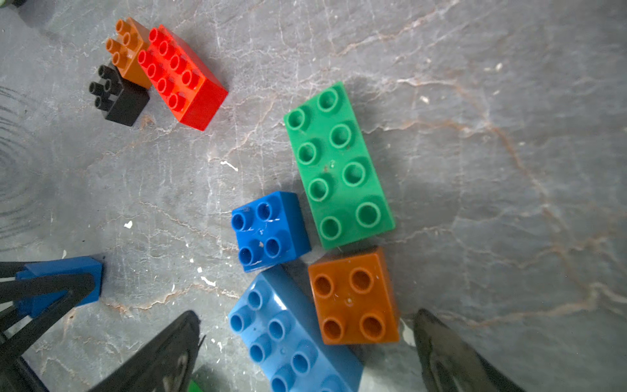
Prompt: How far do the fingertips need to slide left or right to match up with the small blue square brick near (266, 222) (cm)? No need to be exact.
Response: 2 cm left

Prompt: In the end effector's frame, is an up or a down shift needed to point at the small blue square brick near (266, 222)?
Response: up

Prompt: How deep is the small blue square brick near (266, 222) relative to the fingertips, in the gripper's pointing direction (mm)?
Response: ~31 mm

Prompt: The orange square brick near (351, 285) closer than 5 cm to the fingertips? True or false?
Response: true

